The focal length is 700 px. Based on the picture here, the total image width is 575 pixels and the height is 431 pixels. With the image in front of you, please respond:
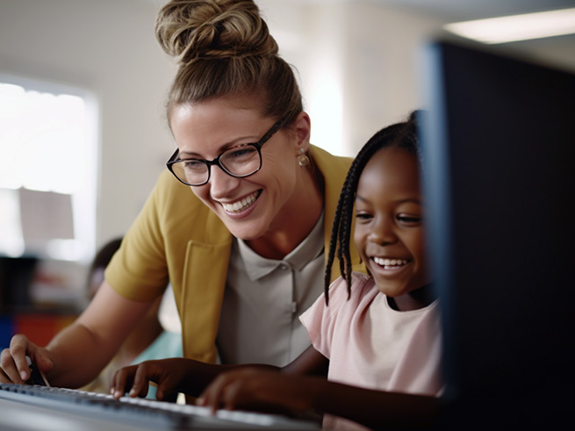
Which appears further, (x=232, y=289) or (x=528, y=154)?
(x=232, y=289)

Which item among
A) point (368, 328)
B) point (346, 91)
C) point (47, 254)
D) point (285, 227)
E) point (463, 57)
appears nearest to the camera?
point (463, 57)

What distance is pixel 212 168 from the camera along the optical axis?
47.6 inches

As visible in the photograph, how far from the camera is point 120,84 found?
15.5 feet

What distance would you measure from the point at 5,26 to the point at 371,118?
2726mm

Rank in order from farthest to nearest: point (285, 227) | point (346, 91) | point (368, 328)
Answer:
point (346, 91) → point (285, 227) → point (368, 328)

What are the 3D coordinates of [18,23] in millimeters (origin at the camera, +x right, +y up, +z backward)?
(-1664, 1191, -4265)

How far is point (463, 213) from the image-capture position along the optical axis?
1.69 ft

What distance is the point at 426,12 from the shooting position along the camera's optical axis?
5888mm

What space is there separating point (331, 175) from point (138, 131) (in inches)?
142

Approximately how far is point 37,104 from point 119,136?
1.86 feet

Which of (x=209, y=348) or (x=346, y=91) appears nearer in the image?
(x=209, y=348)

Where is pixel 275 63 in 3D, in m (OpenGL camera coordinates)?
(-0.02, 0.28, -1.31)

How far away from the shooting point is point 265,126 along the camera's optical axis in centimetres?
124

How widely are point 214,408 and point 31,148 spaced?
414 cm

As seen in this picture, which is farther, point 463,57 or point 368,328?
point 368,328

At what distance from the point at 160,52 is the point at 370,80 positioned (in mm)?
1690

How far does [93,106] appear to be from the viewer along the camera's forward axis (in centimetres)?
460

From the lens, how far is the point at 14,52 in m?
4.24

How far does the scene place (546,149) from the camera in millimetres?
577

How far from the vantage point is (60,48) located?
444cm

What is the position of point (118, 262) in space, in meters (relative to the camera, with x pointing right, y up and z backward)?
(-0.36, -0.10, -1.47)

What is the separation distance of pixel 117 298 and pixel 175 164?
0.34 m
